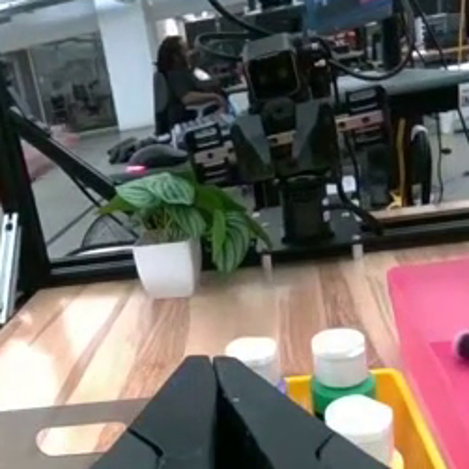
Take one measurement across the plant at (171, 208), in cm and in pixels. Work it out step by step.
True size ≈ 15.6 cm
Edges: (124, 185), (250, 247)
Size in pixels = √((250 - 124)² + (247 - 185)²) = 140 px
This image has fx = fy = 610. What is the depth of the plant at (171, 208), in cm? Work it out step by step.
Distance from the camera = focal length × true size / size in pixels = 610 × 15.6 / 140 = 68.0 cm
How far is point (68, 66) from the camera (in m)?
4.574
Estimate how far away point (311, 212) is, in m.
0.732
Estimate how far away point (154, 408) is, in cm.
8.2
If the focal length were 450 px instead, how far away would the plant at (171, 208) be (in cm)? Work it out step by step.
Distance from the camera = focal length × true size / size in pixels = 450 × 15.6 / 140 = 50.1 cm
